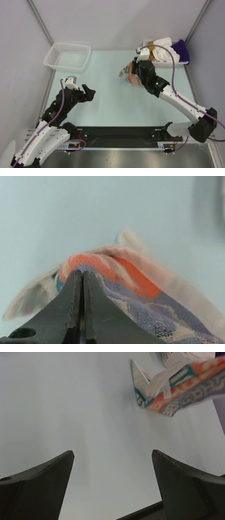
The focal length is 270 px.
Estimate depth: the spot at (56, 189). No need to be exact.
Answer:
58 cm.
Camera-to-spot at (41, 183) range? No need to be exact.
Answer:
58 cm.
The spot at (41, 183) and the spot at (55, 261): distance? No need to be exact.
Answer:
19 cm.
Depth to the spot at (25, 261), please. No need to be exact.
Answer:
51 cm.
